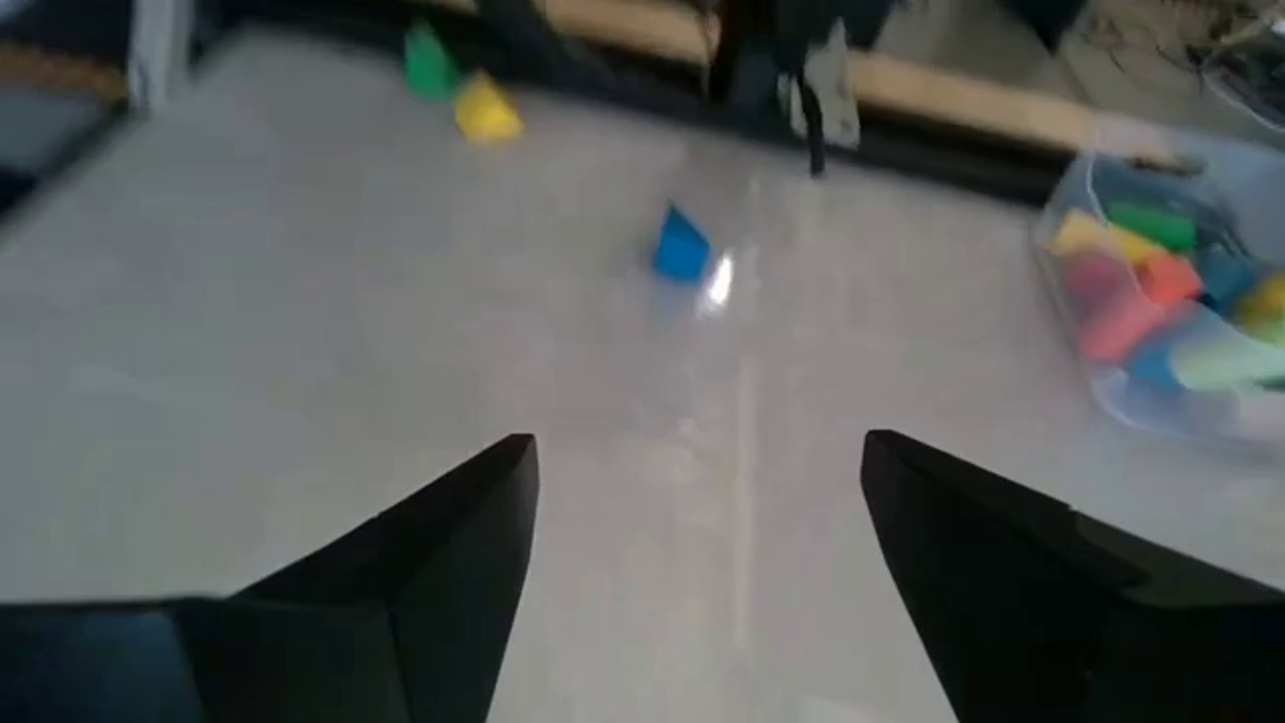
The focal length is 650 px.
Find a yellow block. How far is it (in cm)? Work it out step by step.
Location: (488, 119)
Endpoints: (463, 87), (503, 140)
Apparent size = √((503 - 463)² + (140 - 87)²) = 66 px
Real size ≈ 4.6 cm
Distance = focal length × real size / apparent size = 650 × 4.6 / 66 = 45.3 cm
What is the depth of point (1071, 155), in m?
0.50
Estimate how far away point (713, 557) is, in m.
0.28
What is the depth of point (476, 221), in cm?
37.9
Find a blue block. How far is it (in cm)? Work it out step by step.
Location: (679, 260)
Endpoints: (672, 278), (692, 223)
Apparent size = √((692 - 672)² + (278 - 223)²) = 59 px
Real size ≈ 3.3 cm
Distance = focal length × real size / apparent size = 650 × 3.3 / 59 = 36.4 cm
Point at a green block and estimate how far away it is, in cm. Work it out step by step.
Location: (1167, 227)
Endpoints: (1114, 203), (1196, 242)
Apparent size = √((1196 - 1114)² + (242 - 203)²) = 91 px
Real size ≈ 5.9 cm
Distance = focal length × real size / apparent size = 650 × 5.9 / 91 = 42.1 cm
